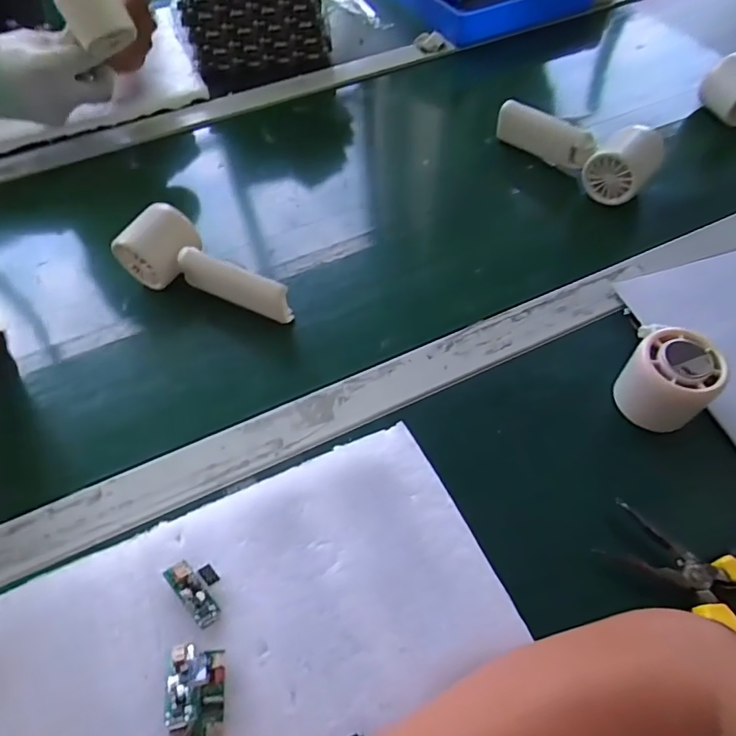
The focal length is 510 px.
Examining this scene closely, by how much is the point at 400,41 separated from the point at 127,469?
0.664m

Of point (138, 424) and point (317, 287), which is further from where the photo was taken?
point (317, 287)

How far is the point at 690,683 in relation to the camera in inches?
8.91

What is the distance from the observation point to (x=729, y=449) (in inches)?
14.17

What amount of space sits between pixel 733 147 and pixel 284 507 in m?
0.727

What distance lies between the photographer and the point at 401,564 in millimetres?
298

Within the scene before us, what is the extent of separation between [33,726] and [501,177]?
63.9cm

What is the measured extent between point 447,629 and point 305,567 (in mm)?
86

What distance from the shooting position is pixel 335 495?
12.64 inches

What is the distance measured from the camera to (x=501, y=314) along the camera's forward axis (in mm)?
436

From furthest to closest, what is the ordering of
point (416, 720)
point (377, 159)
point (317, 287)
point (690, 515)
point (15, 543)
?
point (377, 159) > point (317, 287) > point (690, 515) > point (15, 543) > point (416, 720)

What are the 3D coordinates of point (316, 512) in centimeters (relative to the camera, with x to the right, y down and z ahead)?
(-3.2, 8.9, 31.6)

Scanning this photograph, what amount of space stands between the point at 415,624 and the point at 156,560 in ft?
0.506

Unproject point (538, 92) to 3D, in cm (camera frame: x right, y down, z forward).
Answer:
(25.1, -40.6, 75.6)

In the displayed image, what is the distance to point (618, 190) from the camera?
0.499 metres

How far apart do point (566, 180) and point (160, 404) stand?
0.466 m

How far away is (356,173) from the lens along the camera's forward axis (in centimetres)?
81.8

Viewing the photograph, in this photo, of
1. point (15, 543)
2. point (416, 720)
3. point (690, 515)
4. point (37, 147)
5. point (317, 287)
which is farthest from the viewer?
point (37, 147)

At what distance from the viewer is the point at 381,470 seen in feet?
1.078

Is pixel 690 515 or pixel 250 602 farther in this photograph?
pixel 690 515

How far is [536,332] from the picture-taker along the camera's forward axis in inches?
16.56

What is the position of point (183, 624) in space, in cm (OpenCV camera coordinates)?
(-10.2, 14.2, 28.4)

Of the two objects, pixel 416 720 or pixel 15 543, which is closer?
pixel 416 720
